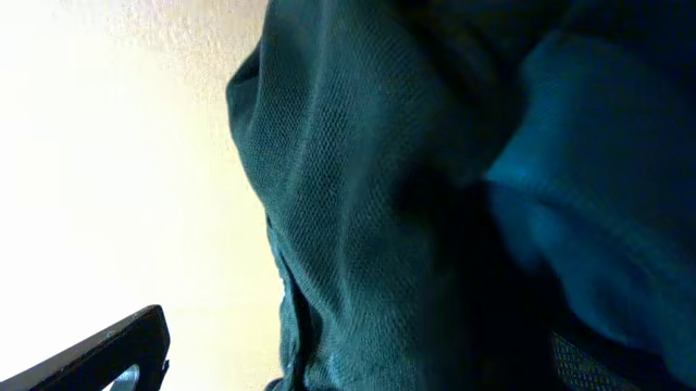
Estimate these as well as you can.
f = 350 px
Camera-to-pixel (239, 290) range? (Unit: cm) Tell me briefly.
Estimated at 53.2cm.

I need to know if pixel (619, 348) is closer than 3.5cm to the camera.
no

What is the direct line distance between pixel (237, 248) and pixel (212, 261)? (Unit: cm) Answer in a sentence.
My estimate is 4.3cm.

Could you work out the distance between pixel (239, 290) and pixel (220, 221)? (Unit: cm) Tell me briefly.
~15.6cm

In this picture, how far from the camera is pixel (237, 248)? (Unit: cm) Answer in a sentence.
It's about 46.4cm away.

Depth check: is pixel (237, 268) in front of pixel (220, 221) from the camera's point of view?
no

